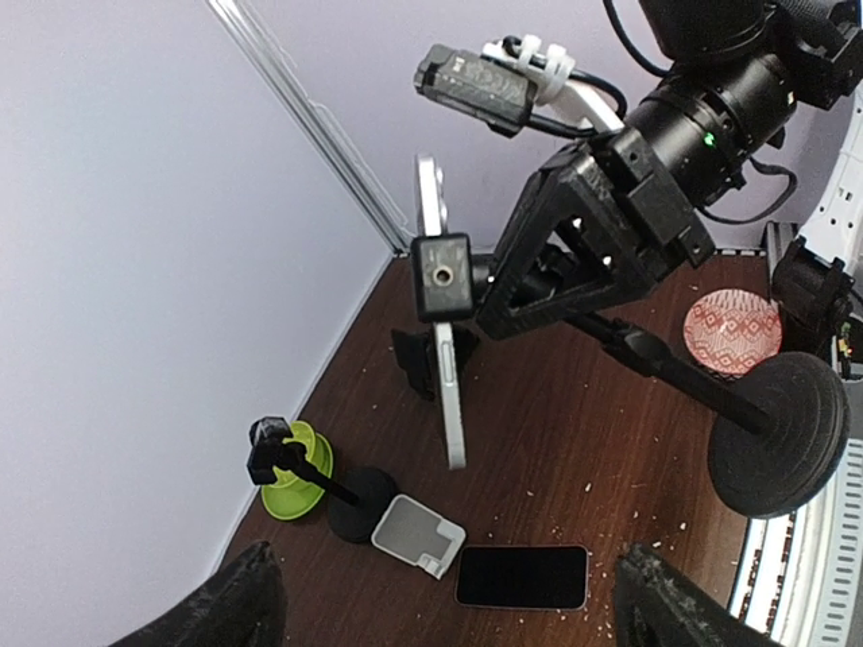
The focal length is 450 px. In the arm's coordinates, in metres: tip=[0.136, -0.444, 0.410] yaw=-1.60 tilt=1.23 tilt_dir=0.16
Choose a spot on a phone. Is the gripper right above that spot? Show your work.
Phone: at (507, 576)
Going straight down, the gripper lands at: (629, 642)
Gap right in the picture: about -0.121 m
Gap up in the picture: about 0.093 m
Picture right, in the arm's axes = (cos(yaw), sin(yaw)) = (cos(-1.60), sin(-1.60)) = (-0.029, -1.000)
Picture up, in the arm's axes = (-sin(yaw), cos(yaw)) = (1.000, -0.029)
Move = gap right * picture right + gap up * picture up = -0.121 * (-0.029, -1.000) + 0.093 * (1.000, -0.029) = (0.097, 0.118) m
Target = tip + move = (0.136, -0.444) + (0.097, 0.118) = (0.233, -0.326) m
Length of the move = sqrt(0.097^2 + 0.118^2) = 0.153 m
Lined up (within 0.02 m)? 0.153 >= 0.02, so no
